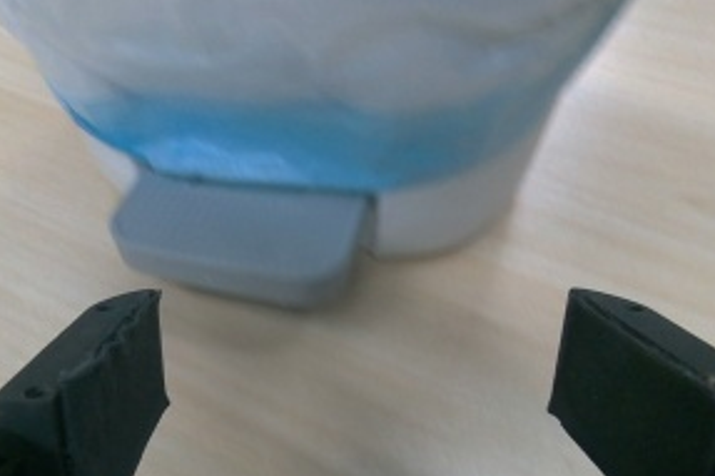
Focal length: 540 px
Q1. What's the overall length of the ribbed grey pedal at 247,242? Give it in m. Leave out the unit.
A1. 0.066

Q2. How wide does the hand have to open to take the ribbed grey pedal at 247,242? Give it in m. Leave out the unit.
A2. 0.031

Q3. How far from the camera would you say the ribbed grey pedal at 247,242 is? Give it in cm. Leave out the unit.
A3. 14.3

